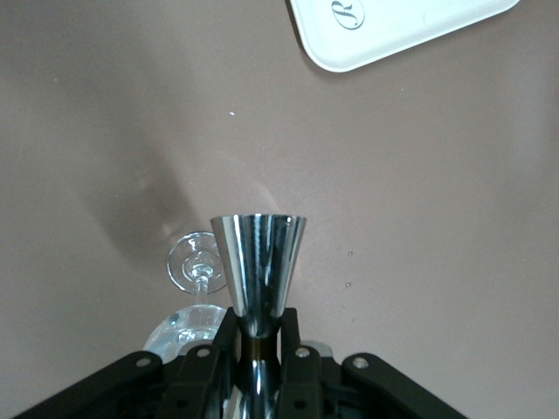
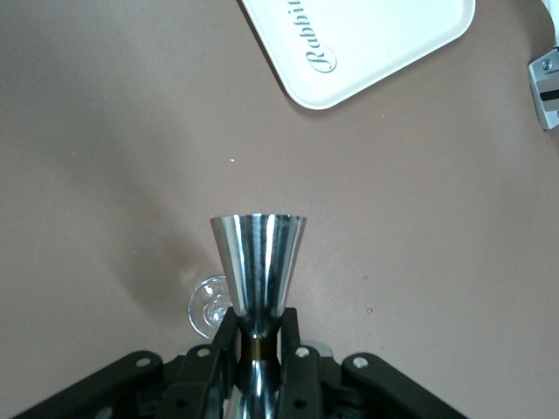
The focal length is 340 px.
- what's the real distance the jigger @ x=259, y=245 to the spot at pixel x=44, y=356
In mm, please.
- approx 316 millimetres
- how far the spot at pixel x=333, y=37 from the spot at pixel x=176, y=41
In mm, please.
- Roughly 148 millimetres in a straight line.
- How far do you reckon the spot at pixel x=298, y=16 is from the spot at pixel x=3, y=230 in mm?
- Looks like 328 millimetres.
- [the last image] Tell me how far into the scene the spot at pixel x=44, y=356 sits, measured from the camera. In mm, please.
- 315 millimetres.
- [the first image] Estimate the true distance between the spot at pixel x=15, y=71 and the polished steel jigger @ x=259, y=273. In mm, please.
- Around 268 millimetres, point to point.
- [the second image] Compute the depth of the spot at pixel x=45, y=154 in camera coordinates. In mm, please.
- I'd estimate 291 millimetres.
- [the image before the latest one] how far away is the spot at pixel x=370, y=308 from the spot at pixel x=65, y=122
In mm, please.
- About 362 millimetres apart.
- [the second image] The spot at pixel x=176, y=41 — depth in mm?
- Roughly 300 millimetres from the viewpoint.
